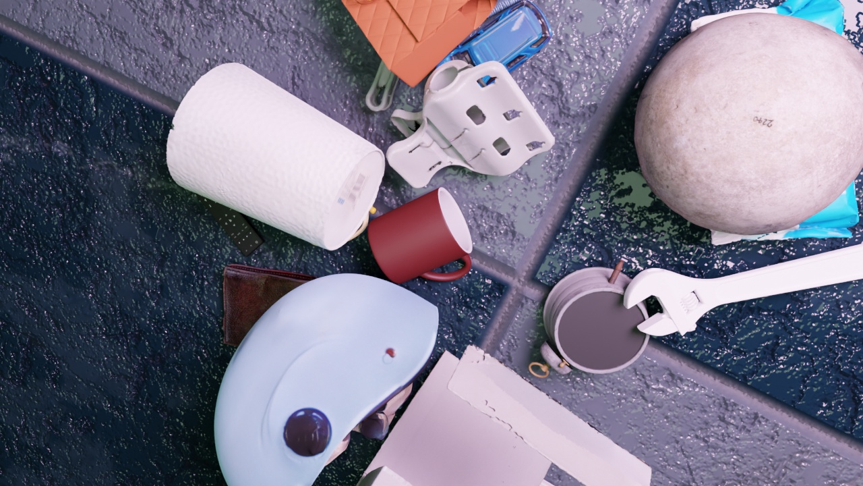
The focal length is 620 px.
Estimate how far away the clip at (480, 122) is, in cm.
58.3
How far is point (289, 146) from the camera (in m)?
0.519
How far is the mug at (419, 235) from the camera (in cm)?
64.1
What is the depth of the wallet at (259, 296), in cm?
72.1
